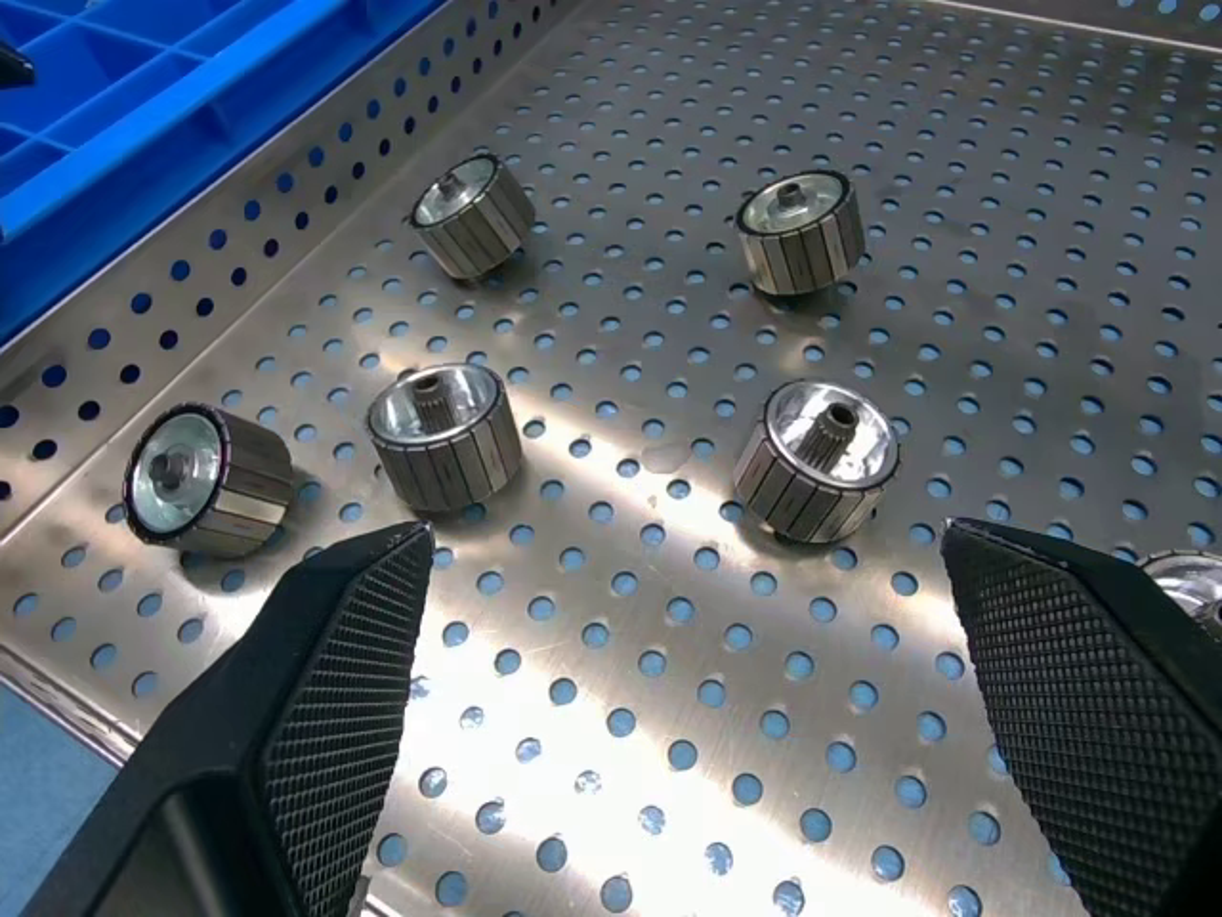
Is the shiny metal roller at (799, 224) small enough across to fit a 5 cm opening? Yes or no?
yes
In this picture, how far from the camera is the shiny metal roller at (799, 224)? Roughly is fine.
23 cm
